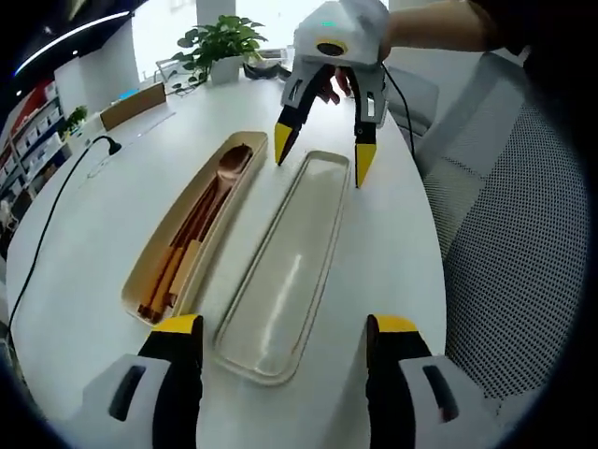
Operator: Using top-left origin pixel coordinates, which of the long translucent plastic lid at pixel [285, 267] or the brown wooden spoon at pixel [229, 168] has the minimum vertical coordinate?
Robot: the brown wooden spoon
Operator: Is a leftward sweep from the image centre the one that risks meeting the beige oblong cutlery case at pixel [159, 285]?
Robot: yes
